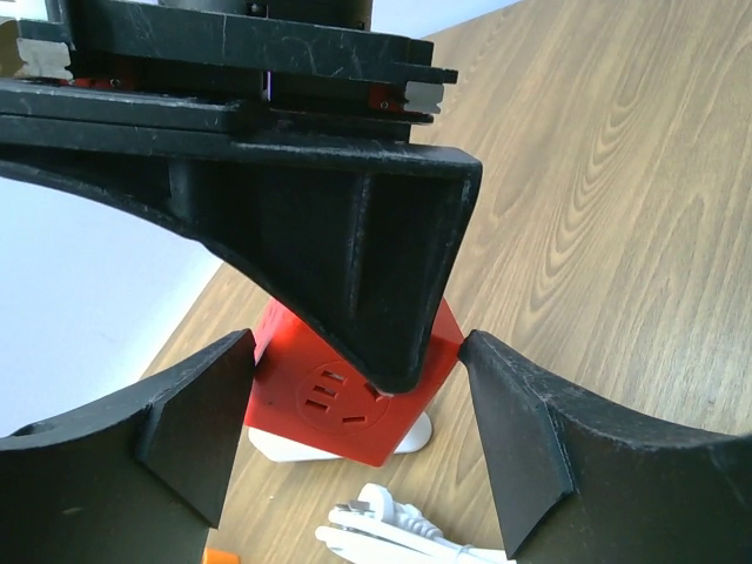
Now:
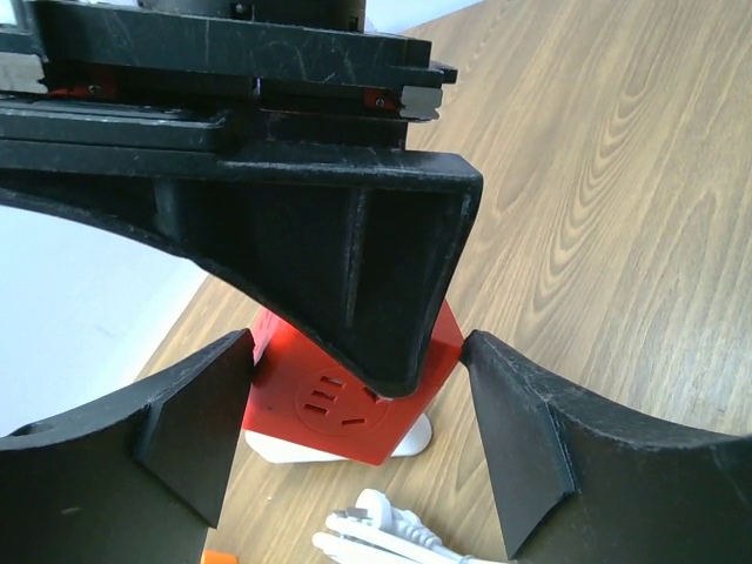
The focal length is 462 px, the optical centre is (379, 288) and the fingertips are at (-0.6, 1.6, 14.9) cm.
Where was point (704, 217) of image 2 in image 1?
[693, 220]
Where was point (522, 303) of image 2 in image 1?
[519, 304]
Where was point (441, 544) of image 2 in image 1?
[442, 535]
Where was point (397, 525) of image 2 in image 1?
[399, 518]
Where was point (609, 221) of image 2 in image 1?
[602, 225]
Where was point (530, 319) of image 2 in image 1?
[527, 318]
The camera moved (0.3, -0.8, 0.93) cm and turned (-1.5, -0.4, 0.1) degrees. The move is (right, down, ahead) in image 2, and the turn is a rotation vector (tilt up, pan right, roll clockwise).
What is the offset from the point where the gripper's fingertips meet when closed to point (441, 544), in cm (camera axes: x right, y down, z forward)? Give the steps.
Same point in image 1: (442, 535)
Lens distortion: small
Corrected for the turn = (442, 535) rotated by (1.5, 0.4, -0.1) degrees = (445, 520)
Shift in y = 520 − 544 = -24 px
Pixels from centre = 520 − 288 = 232 px
Depth = (focal length × move down − pixels from centre × move ahead) / shift = (462 × (-0.8) − 232 × 0.93) / (-24) = (-369.6 − 215.76) / (-24) = -585.36 / (-24) = 24.4 cm
Right of the camera ≈ 3.3 cm
Down from the camera ≈ 13.7 cm
From the fingertips = (right, down, depth) − fingertips = (3.3, 13.7, 24.4) − (-0.6, 1.6, 14.9) = (3.9, 12.1, 9.5) cm
Between the fingers? no
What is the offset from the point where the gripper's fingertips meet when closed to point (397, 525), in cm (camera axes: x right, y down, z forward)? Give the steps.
Same point in image 1: (399, 518)
Lens distortion: small
Corrected for the turn = (399, 518) rotated by (1.5, 0.4, -0.1) degrees = (402, 503)
Shift in y = 503 − 525 = -22 px
Pixels from centre = 503 − 288 = 215 px
Depth = (focal length × move down − pixels from centre × move ahead) / shift = (462 × (-0.8) − 215 × 0.93) / (-22) = (-369.6 − 199.95) / (-22) = -569.55 / (-22) = 25.9 cm
Right of the camera = (x − centre x) × depth / focal length = (397 − 379) × 25.9 / 462 = 1.0 cm
Down from the camera = (y − centre y) × depth / focal length = (525 − 288) × 25.9 / 462 = 13.3 cm
From the fingertips = (right, down, depth) − fingertips = (1.0, 13.3, 25.9) − (-0.6, 1.6, 14.9) = (1.6, 11.7, 11.0) cm
Between the fingers? no
